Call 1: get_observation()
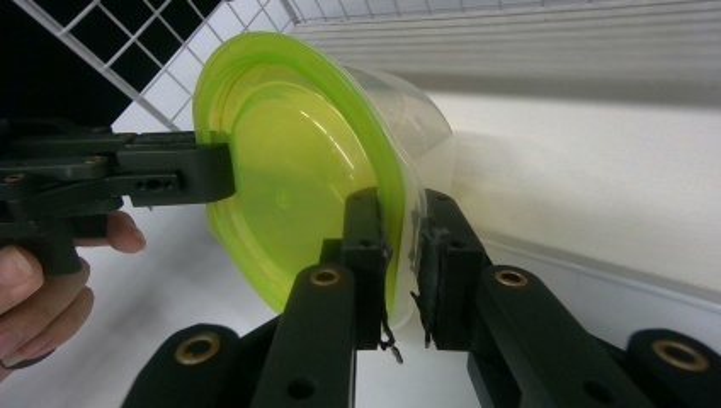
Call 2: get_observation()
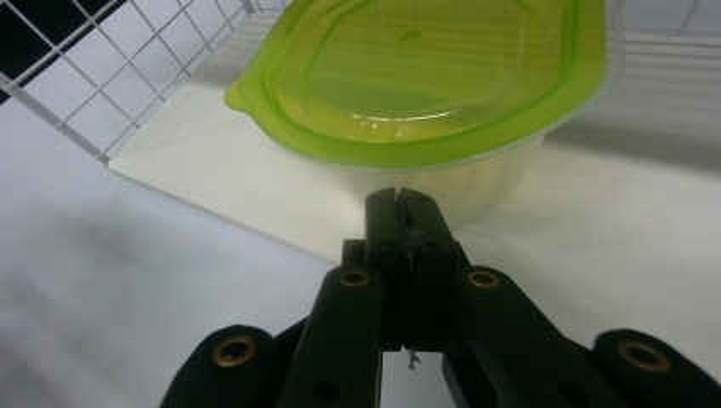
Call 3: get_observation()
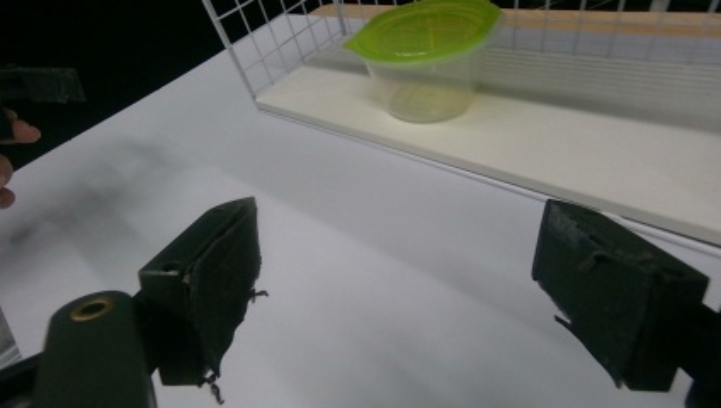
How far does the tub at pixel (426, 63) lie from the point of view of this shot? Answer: 23.7 cm
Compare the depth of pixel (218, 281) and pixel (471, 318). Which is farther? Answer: pixel (471, 318)
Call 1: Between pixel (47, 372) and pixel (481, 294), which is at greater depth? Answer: pixel (47, 372)
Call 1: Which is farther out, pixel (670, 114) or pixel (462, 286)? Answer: pixel (670, 114)
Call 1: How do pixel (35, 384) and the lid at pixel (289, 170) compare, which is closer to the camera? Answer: the lid at pixel (289, 170)
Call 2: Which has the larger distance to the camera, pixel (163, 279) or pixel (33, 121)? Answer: pixel (33, 121)
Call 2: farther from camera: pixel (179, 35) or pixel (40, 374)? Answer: pixel (179, 35)
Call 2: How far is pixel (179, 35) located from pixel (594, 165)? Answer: 33.5 cm
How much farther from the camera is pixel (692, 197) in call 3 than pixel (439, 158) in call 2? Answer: 11.8 cm
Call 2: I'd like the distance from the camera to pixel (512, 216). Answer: 13.8 cm
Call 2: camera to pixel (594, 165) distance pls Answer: 14.1 cm
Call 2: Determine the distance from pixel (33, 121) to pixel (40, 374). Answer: 23.1 cm
